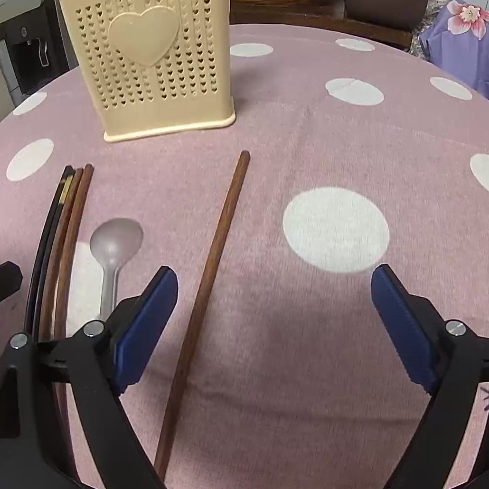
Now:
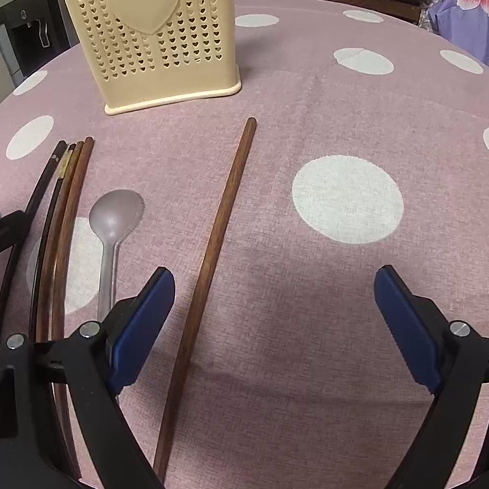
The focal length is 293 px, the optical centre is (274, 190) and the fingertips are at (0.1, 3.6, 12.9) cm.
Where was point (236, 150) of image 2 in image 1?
[230, 182]
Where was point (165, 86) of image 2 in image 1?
[162, 117]
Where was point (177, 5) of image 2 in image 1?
[175, 39]
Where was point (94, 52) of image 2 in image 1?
[94, 81]
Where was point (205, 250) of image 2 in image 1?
[201, 278]
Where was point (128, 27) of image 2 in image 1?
[128, 59]
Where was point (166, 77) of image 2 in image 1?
[163, 108]
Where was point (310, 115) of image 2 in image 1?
[302, 148]
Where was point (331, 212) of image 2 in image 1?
[320, 243]
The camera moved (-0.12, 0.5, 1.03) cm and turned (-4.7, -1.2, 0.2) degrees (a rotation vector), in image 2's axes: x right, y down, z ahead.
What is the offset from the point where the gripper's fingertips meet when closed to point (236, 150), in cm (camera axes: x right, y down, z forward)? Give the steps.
In image 1: (230, 182)
Lens distortion: small
Without the rotation = (230, 182) rotated by (4.7, 1.2, -0.2) degrees = (236, 158)
Shift in y = 158 - 150 = 8 px, too small to triangulate
Depth by eye ≈ 20.3 cm
Right of the camera = (x - centre x) · depth / focal length = (236 - 274) · 20.3 / 293 = -2.6 cm
Down from the camera = (y - centre y) · depth / focal length = (150 - 190) · 20.3 / 293 = -2.8 cm
From the fingertips = (right, down, depth) - fingertips = (-2.6, -2.8, 20.3) - (0.1, 3.6, 12.9) = (-2.7, -6.4, 7.4) cm
Would closing now pinch that exact spot? no
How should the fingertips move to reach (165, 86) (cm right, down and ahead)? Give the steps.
In image 1: (162, 117)
Lens distortion: too large to triangulate
Depth by eye ≈ 23.1 cm
Right of the camera ≈ -9.5 cm
Down from the camera ≈ -9.1 cm
From the fingertips = (right, down, depth) - fingertips = (-9.5, -9.1, 23.1) - (0.1, 3.6, 12.9) = (-9.6, -12.7, 10.2) cm
Would closing now pinch that exact spot? no
